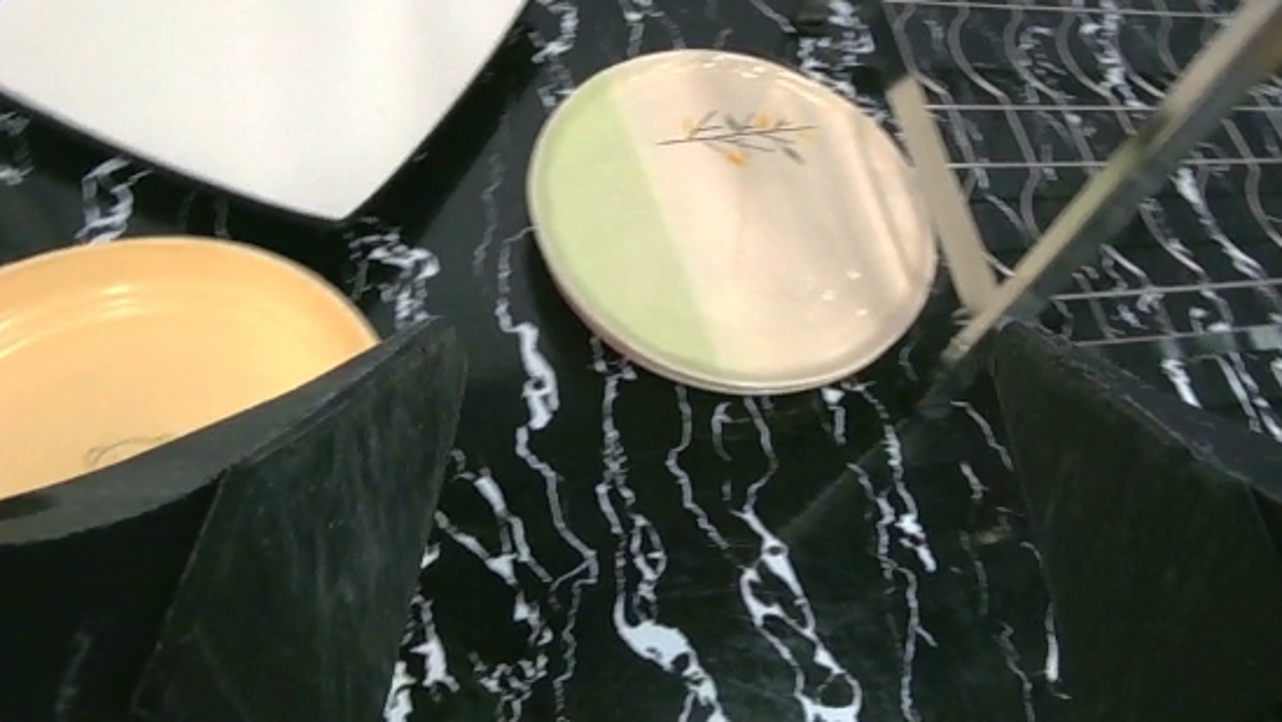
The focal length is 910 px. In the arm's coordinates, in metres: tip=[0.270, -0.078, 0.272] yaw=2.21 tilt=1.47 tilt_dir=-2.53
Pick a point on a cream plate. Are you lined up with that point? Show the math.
Cream plate: at (732, 223)
Where the gripper would land if it went straight down: (596, 648)
Error right in the picture ≈ 0.051 m
Error up in the picture ≈ 0.209 m
Picture right, in the arm's axes = (cos(yaw), sin(yaw)) = (cos(2.21), sin(2.21)) = (-0.597, 0.803)
Picture up, in the arm's axes = (-sin(yaw), cos(yaw)) = (-0.803, -0.597)
Move = error right × picture right + error up × picture up = 0.051 × (-0.597, 0.803) + 0.209 × (-0.803, -0.597) = (-0.198, -0.084) m
New position = tip + move = (0.270, -0.078) + (-0.198, -0.084) = (0.072, -0.162) m
Distance to move = √((-0.198)² + (-0.084)²) = 0.215 m
Lined up (within 0.02 m)? 0.215 ≥ 0.02, so no
